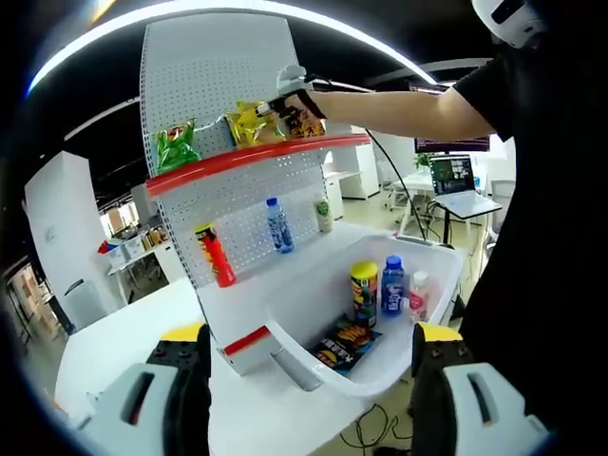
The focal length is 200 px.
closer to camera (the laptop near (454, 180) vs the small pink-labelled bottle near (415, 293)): the small pink-labelled bottle
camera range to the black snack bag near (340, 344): 44 cm
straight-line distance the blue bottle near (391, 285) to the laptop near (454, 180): 84 cm
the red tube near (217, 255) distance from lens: 56 cm
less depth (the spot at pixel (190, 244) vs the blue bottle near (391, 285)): the blue bottle near (391, 285)
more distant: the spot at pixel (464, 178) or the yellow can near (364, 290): the spot at pixel (464, 178)
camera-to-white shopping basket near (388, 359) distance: 41 cm
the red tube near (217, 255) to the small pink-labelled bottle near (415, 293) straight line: 57 cm
